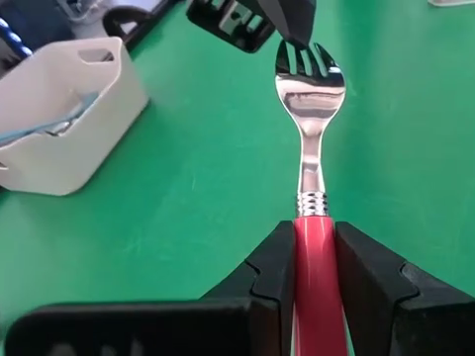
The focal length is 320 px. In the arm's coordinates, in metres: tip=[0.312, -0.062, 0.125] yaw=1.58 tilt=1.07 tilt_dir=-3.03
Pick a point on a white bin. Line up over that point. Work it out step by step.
White bin: pixel (47, 163)
Spot straight below the gripper: (315, 237)
Error right in the image ≈ -0.270 m
Error up in the image ≈ 0.162 m
Image right, in the arm's axes = (cos(yaw), sin(yaw)) = (cos(1.58), sin(1.58)) = (-0.009, 1.000)
Image up, in the arm's axes = (-sin(yaw), cos(yaw)) = (-1.000, -0.009)
Move = error right × image right + error up × image up = -0.270 × (-0.009, 1.000) + 0.162 × (-1.000, -0.009) = (-0.160, -0.271) m
Target = tip + move = (0.312, -0.062) + (-0.160, -0.271) = (0.152, -0.333) m
Length of the move = √((-0.160)² + (-0.271)²) = 0.315 m
Lined up before the move (within 0.02 m)? 0.315 ≥ 0.02, so no
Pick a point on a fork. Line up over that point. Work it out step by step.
Fork: pixel (310, 89)
Spot straight below the gripper: (315, 237)
Error right in the image ≈ 0.003 m
Error up in the image ≈ 0.052 m
Image right, in the arm's axes = (cos(yaw), sin(yaw)) = (cos(1.58), sin(1.58)) = (-0.009, 1.000)
Image up, in the arm's axes = (-sin(yaw), cos(yaw)) = (-1.000, -0.009)
Move = error right × image right + error up × image up = 0.003 × (-0.009, 1.000) + 0.052 × (-1.000, -0.009) = (-0.052, 0.003) m
Target = tip + move = (0.312, -0.062) + (-0.052, 0.003) = (0.260, -0.059) m
Length of the move = √((-0.052)² + 0.003²) = 0.052 m
Lined up before the move (within 0.02 m)? 0.052 ≥ 0.02, so no
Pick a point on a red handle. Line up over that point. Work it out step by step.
Red handle: pixel (321, 339)
Spot straight below the gripper: (315, 237)
Error right in the image ≈ 0.000 m
Error up in the image ≈ -0.034 m
Image right, in the arm's axes = (cos(yaw), sin(yaw)) = (cos(1.58), sin(1.58)) = (-0.009, 1.000)
Image up, in the arm's axes = (-sin(yaw), cos(yaw)) = (-1.000, -0.009)
Move = error right × image right + error up × image up = 0.000 × (-0.009, 1.000) + (-0.034) × (-1.000, -0.009) = (0.034, 0.000) m
Target = tip + move = (0.312, -0.062) + (0.034, 0.000) = (0.346, -0.062) m
Length of the move = √(0.034² + 0.000²) = 0.034 m
Lined up before the move (within 0.02 m)? 0.034 ≥ 0.02, so no
